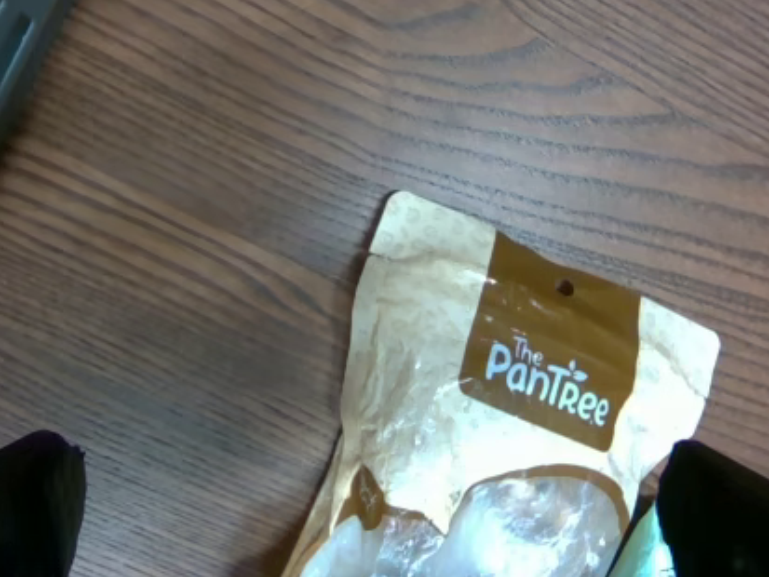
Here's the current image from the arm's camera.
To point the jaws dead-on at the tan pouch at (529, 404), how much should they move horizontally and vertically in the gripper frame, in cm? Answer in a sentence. In the gripper's frame, pointing the fingers straight at the tan pouch at (529, 404) calls for a shift of 6.0 centimeters to the right and 7.0 centimeters down.
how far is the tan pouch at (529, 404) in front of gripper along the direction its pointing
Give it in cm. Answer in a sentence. Measured along the approach axis, the fingertips are short of the tan pouch at (529, 404) by 9.9 centimeters.
